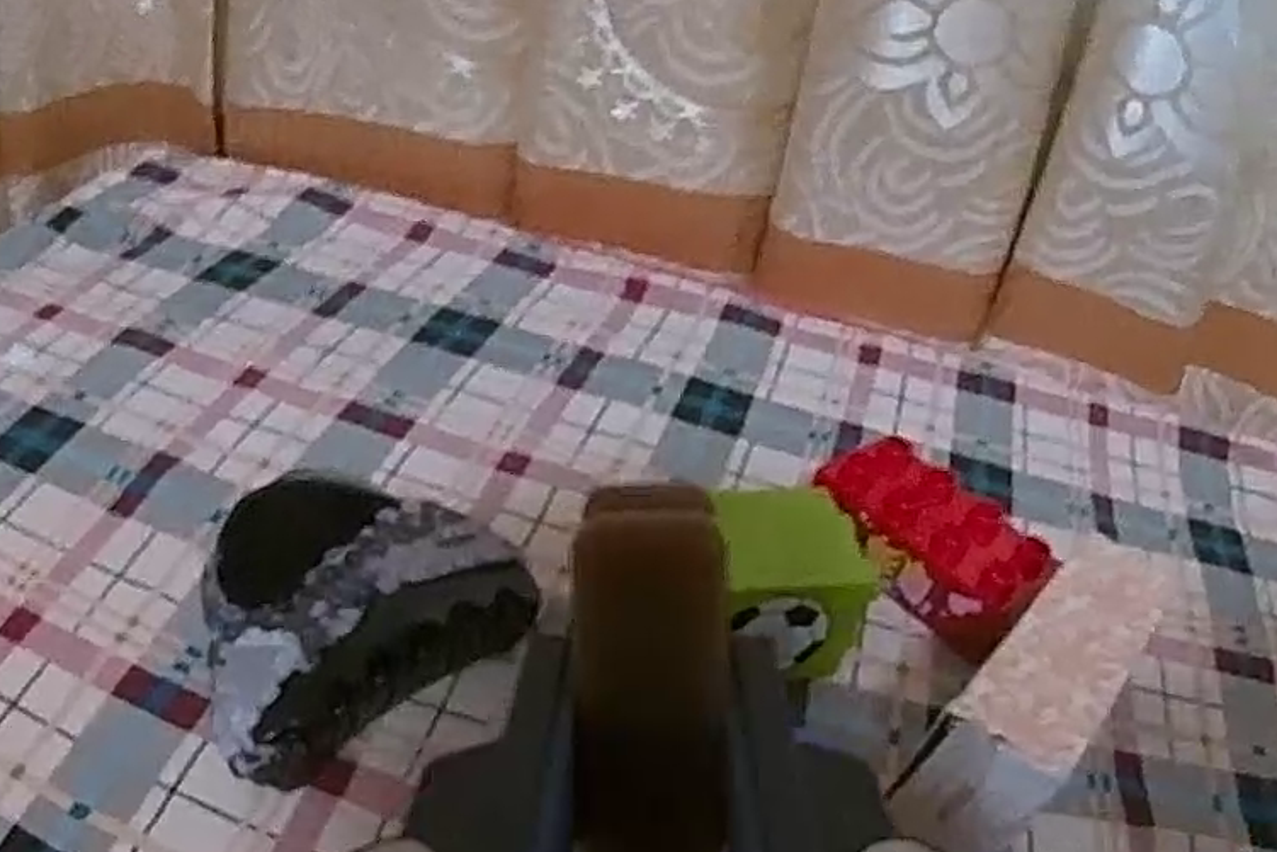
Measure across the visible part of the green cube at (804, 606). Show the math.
Actual size ≈ 4.3 cm
Opposite edges: (788, 489), (815, 678)
Size in pixels = √((815 − 788)² + (678 − 489)²) = 191 px
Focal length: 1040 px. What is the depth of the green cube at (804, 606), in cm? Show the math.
Distance = focal length × actual size / size in pixels = 1040 × 4.3 / 191 = 23.4 cm
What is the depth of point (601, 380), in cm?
31.7
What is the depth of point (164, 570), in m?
0.223
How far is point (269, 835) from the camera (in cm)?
17.4
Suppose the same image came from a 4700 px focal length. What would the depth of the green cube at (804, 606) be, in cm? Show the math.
Distance = focal length × actual size / size in pixels = 4700 × 4.3 / 191 = 105.8 cm
